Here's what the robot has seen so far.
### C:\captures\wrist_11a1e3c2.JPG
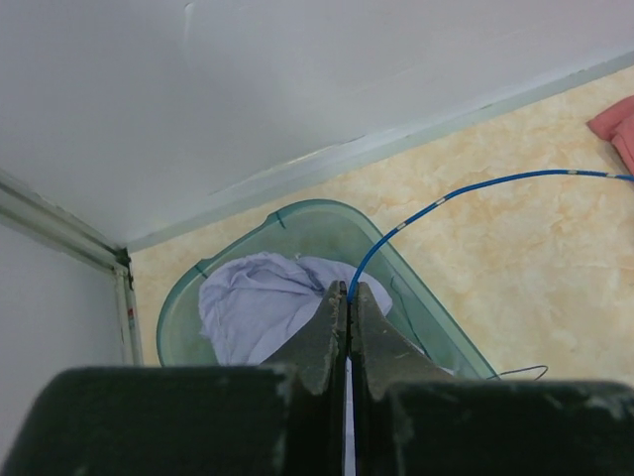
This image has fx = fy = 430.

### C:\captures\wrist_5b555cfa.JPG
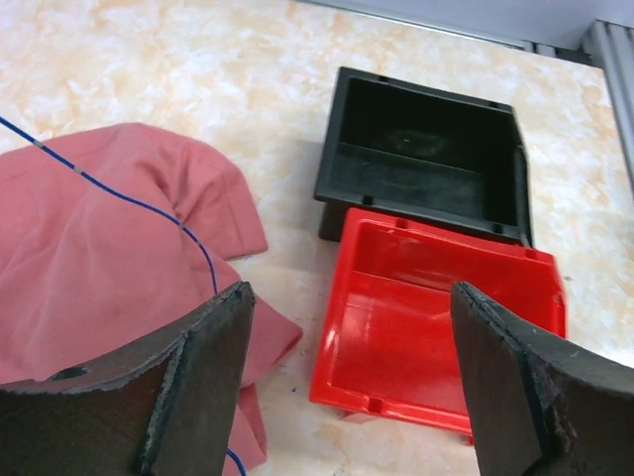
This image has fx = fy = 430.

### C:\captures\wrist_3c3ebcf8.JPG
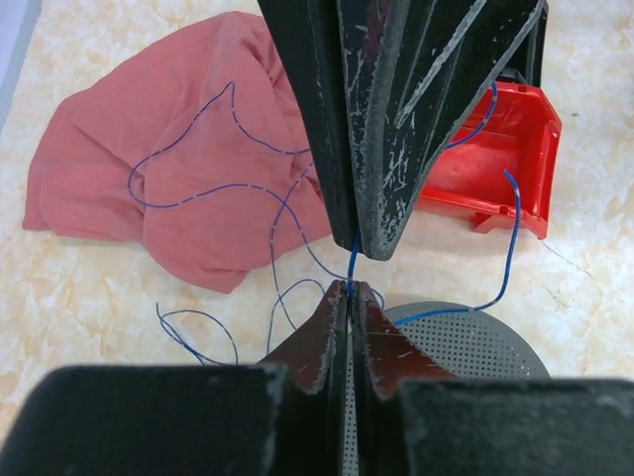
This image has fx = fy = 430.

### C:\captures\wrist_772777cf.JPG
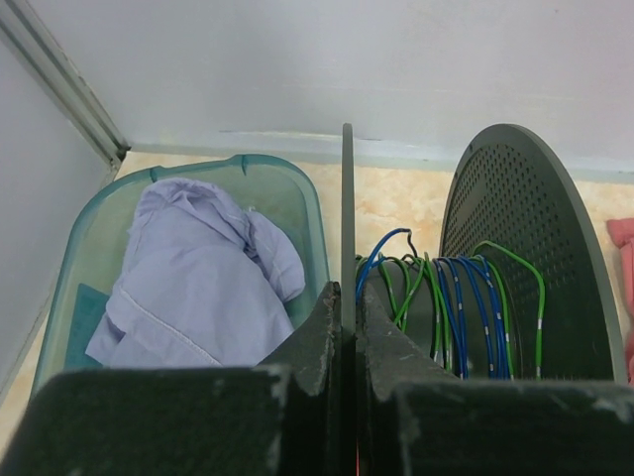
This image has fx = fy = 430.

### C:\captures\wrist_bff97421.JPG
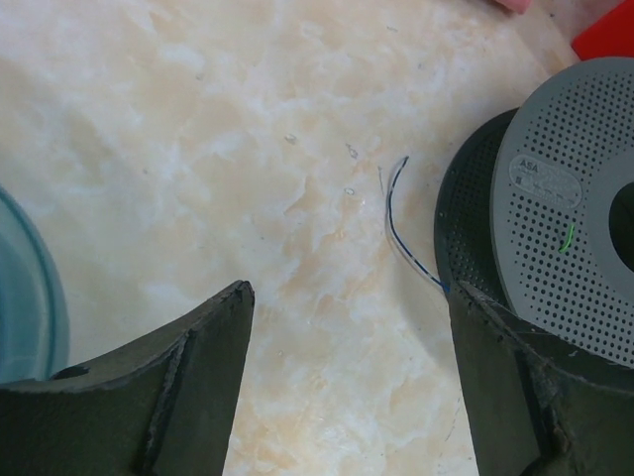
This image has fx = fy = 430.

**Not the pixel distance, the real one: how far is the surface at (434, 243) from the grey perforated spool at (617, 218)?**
about 10.7 centimeters

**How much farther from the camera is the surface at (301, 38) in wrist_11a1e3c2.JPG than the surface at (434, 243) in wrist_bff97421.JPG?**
15.8 centimeters

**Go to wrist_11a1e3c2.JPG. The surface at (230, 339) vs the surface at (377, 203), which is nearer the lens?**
the surface at (230, 339)

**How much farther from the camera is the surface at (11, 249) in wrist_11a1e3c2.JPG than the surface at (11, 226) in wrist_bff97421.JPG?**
24.0 centimeters

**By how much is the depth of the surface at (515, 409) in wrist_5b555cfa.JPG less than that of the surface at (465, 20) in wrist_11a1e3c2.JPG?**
36.8 centimeters

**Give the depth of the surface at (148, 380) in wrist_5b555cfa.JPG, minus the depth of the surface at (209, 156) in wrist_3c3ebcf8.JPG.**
-32.1 centimeters

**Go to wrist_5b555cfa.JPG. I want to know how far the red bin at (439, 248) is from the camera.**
about 27.8 centimeters

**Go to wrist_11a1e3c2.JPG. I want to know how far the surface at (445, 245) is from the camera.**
about 49.9 centimeters

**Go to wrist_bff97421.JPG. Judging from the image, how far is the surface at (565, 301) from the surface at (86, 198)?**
about 25.2 centimeters

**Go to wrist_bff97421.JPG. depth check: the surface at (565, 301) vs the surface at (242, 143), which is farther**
the surface at (242, 143)

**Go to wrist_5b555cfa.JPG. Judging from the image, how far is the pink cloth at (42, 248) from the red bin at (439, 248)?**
about 27.4 centimeters

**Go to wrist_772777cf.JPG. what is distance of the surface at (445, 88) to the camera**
about 47.6 centimeters

